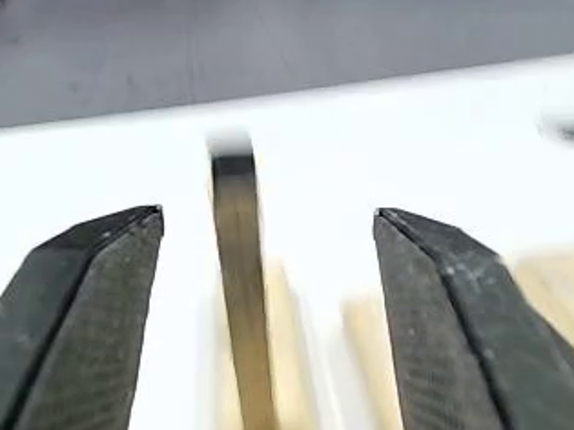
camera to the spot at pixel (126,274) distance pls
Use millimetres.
I'd say 83 millimetres.

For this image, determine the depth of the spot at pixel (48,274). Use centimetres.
It's about 7.0 centimetres away.

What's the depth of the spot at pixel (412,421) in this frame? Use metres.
0.079 metres or so.

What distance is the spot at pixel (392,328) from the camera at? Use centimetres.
About 9.1 centimetres.

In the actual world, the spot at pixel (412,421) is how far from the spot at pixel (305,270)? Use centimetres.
That's roughly 21.2 centimetres.

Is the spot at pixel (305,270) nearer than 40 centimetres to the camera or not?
Yes

